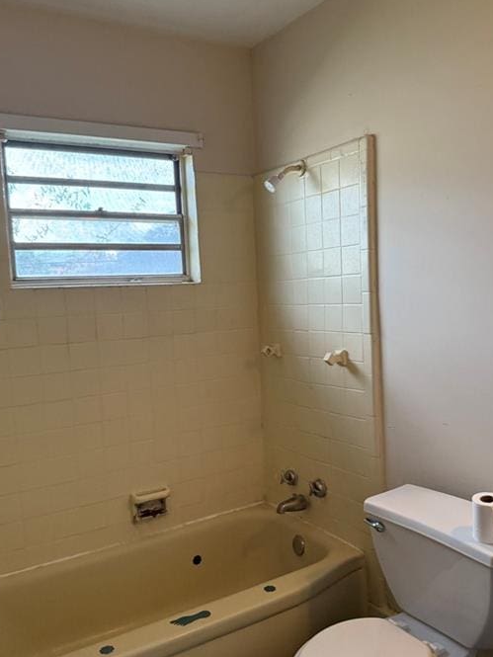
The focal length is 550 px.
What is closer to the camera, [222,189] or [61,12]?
[61,12]

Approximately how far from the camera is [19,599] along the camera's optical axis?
207 cm

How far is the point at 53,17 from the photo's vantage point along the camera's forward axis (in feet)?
7.03

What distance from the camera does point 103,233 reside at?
237 centimetres

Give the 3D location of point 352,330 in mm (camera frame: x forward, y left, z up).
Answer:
(2130, -412, -8)

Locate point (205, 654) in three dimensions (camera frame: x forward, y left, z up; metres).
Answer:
(1.76, 0.13, -1.06)

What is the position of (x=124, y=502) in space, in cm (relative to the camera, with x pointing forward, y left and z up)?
(235, 52, -75)

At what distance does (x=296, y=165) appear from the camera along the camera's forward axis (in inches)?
89.7

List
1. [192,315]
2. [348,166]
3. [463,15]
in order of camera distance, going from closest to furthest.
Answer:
[463,15], [348,166], [192,315]

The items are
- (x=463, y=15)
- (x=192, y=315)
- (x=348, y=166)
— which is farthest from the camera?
(x=192, y=315)

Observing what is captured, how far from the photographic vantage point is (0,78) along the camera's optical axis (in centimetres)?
206

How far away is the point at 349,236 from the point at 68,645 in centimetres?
193

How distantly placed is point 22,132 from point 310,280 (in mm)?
1266

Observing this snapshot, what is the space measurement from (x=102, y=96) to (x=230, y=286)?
0.96 m

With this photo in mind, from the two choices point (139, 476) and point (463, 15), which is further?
point (139, 476)

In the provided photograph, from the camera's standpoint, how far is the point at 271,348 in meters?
2.54

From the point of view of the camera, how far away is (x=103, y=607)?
221 cm

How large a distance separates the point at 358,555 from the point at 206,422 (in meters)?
0.88

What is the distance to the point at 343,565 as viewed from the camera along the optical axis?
6.82 ft

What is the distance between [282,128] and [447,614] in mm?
1955

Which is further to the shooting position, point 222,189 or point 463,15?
point 222,189

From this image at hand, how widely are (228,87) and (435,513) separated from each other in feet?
6.54

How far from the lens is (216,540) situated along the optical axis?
249 centimetres
